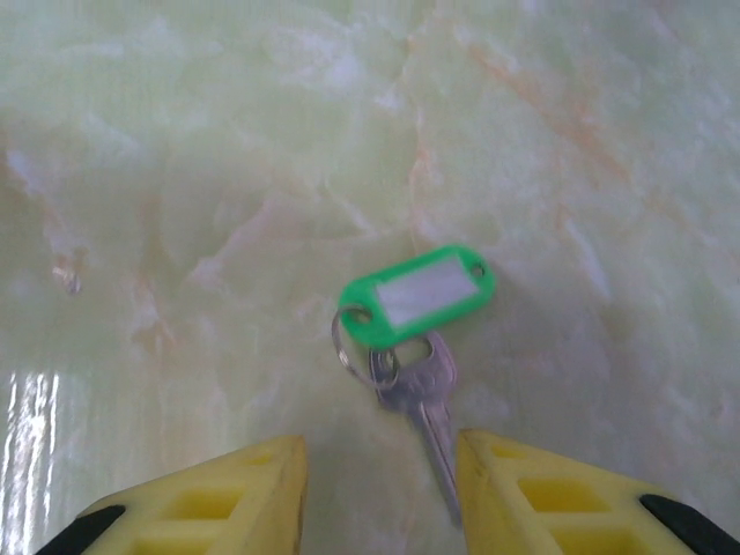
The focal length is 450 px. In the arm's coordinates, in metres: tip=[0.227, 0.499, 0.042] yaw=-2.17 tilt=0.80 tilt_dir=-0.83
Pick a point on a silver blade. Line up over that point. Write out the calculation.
Silver blade: at (437, 445)
Going straight down, the gripper lands at: (358, 451)
Gap right in the picture ≈ 0.022 m
Gap up in the picture ≈ 0.002 m
Picture right, in the arm's axes = (cos(yaw), sin(yaw)) = (cos(-2.17), sin(-2.17)) = (-0.564, -0.826)
Picture up, in the arm's axes = (-sin(yaw), cos(yaw)) = (0.826, -0.564)
Move = gap right × picture right + gap up × picture up = 0.022 × (-0.564, -0.826) + 0.002 × (0.826, -0.564) = (-0.011, -0.019) m
Target = tip + move = (0.227, 0.499) + (-0.011, -0.019) = (0.216, 0.480) m
Distance to move = √((-0.011)² + (-0.019)²) = 0.022 m
Lined up already (within 0.02 m)? 0.022 ≥ 0.02, so no
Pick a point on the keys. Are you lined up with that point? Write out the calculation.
Keys: at (416, 296)
Going straight down, the gripper lands at: (358, 451)
Gap right in the picture ≈ 0.016 m
Gap up in the picture ≈ 0.041 m
Picture right, in the arm's axes = (cos(yaw), sin(yaw)) = (cos(-2.17), sin(-2.17)) = (-0.564, -0.826)
Picture up, in the arm's axes = (-sin(yaw), cos(yaw)) = (0.826, -0.564)
Move = gap right × picture right + gap up × picture up = 0.016 × (-0.564, -0.826) + 0.041 × (0.826, -0.564) = (0.025, -0.036) m
Target = tip + move = (0.227, 0.499) + (0.025, -0.036) = (0.252, 0.463) m
Distance to move = √(0.025² + (-0.036)²) = 0.044 m
Lined up (within 0.02 m)? 0.044 ≥ 0.02, so no
